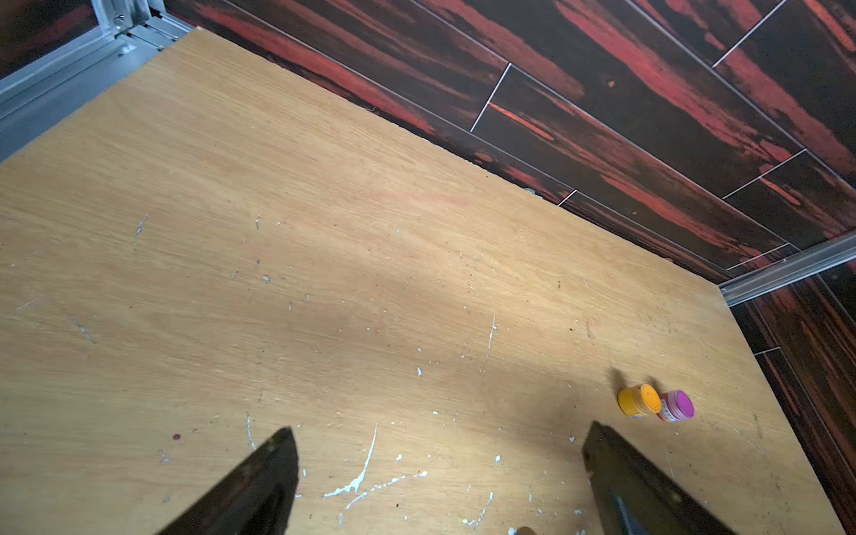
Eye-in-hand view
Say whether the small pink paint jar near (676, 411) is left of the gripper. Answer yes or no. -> No
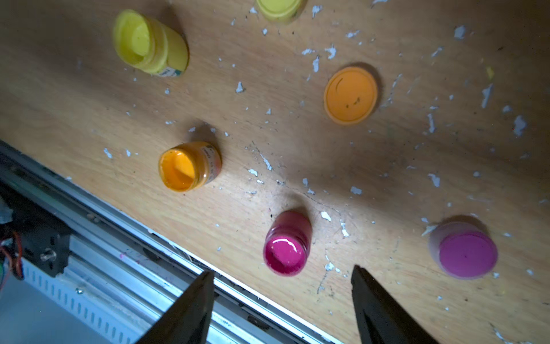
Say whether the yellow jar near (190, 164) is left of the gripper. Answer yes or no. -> Yes
